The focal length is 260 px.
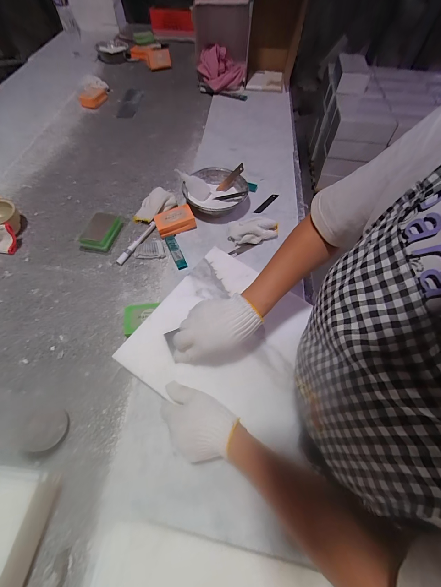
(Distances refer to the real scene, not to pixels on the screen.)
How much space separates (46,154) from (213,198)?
57.0cm

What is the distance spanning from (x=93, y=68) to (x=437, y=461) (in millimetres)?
1502

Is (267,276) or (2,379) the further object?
(2,379)

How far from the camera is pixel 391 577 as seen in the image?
0.215m

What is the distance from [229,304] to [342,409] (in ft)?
0.705

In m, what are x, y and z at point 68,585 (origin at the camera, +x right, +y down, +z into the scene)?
(-0.190, 0.367, 0.324)

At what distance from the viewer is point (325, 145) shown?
1736mm

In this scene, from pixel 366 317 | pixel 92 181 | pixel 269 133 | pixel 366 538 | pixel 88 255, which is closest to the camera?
pixel 366 317

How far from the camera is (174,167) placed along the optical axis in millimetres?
789

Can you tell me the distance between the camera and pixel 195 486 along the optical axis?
0.375 meters

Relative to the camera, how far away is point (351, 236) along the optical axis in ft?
1.154

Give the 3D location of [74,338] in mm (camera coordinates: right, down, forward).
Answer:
(-280, 87, 495)

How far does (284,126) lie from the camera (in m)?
0.913

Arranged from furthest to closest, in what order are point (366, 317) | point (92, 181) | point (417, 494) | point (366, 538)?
point (92, 181) → point (366, 538) → point (366, 317) → point (417, 494)

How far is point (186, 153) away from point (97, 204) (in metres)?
0.340

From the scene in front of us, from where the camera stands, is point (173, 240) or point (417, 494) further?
point (173, 240)

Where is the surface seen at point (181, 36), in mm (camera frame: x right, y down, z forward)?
(-208, -1366, 1373)

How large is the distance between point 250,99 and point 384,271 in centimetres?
110.3

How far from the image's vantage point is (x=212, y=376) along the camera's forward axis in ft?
1.439

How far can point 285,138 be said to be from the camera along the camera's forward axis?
873mm

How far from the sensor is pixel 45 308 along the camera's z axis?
52.9 cm

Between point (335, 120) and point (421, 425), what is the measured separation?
1.952 metres

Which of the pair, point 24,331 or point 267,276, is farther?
point 24,331
